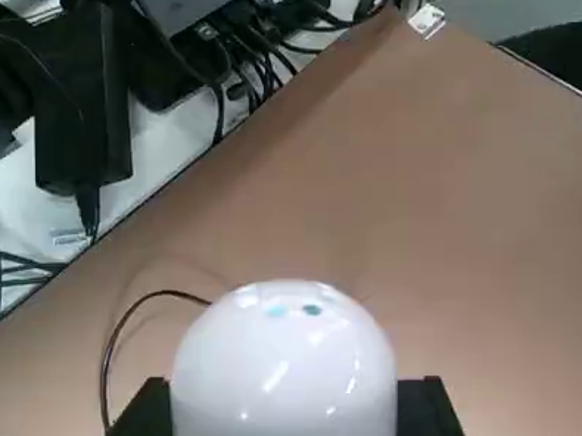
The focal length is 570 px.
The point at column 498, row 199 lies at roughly 557 mm from the camera.
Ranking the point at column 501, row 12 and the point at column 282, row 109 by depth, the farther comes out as the point at column 501, row 12.
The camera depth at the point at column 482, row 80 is 638 mm.
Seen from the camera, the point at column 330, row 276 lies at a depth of 517 mm.
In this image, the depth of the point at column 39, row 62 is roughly 539 mm.
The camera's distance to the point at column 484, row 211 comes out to 550 mm.
